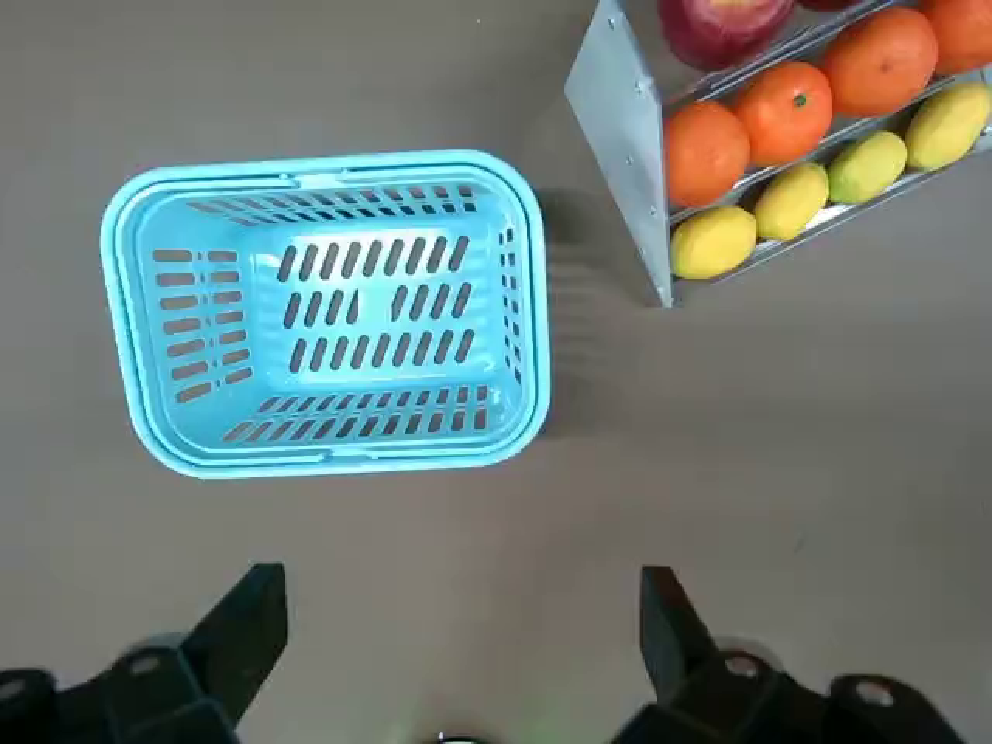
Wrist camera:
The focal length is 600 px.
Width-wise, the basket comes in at 23 cm.
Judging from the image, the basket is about 32 cm long.
